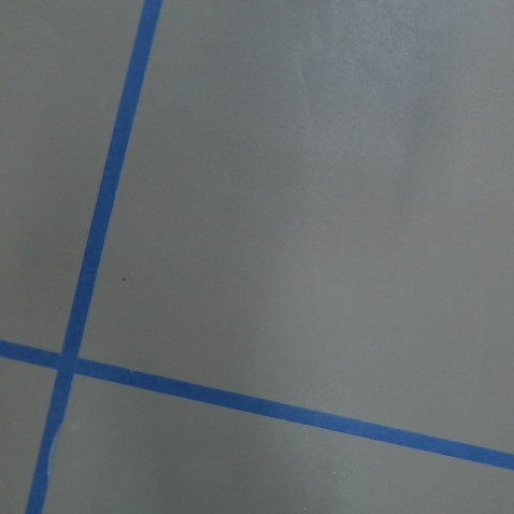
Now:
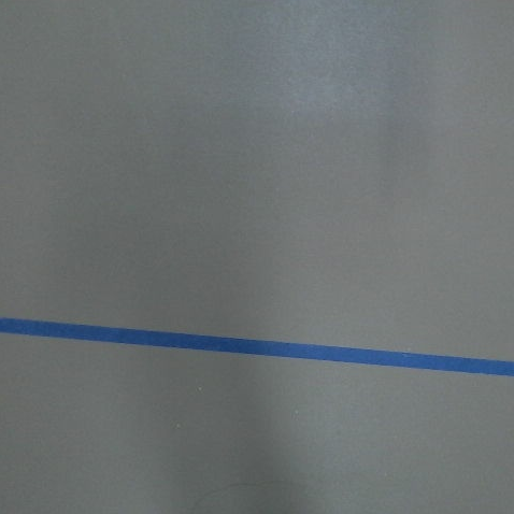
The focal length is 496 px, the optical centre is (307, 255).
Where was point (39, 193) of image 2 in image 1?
[192, 240]
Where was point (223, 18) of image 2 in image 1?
[417, 80]
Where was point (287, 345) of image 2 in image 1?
[430, 438]
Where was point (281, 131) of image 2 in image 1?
[460, 211]
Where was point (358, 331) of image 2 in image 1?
[506, 433]
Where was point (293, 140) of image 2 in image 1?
[471, 222]
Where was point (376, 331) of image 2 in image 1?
out of view
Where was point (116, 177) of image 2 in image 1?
[277, 236]
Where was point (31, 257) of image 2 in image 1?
[173, 308]
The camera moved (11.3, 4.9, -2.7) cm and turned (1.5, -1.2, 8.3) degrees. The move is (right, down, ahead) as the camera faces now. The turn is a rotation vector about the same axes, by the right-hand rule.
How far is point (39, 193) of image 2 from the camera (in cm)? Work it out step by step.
In image 1: (192, 240)
Lens distortion: small
With the camera's turn undone = (192, 240) rotated by (-1.5, 1.2, -8.3) degrees = (203, 269)
Disparity in x = 203 − 39 = 164 px
Pixels from centre = 203 − 307 = -104 px
Depth = (focal length × move right − pixels from centre × move ahead) / disparity = (496 × 11.3 − (-104) × (-2.7)) / 164 = (5604.8 − 280.8) / 164 = 5324 / 164 = 32.5 cm
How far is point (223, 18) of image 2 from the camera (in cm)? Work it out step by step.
In image 1: (417, 80)
Lens distortion: small
With the camera's turn undone = (417, 80) rotated by (-1.5, 1.2, -8.3) degrees = (401, 79)
Disparity in x = 401 − 223 = 178 px
Pixels from centre = 401 − 307 = 94 px
Depth = (focal length × move right − pixels from centre × move ahead) / disparity = (496 × 11.3 − 94 × (-2.7)) / 178 = (5604.8 − (-253.8)) / 178 = 5858.6 / 178 = 32.9 cm
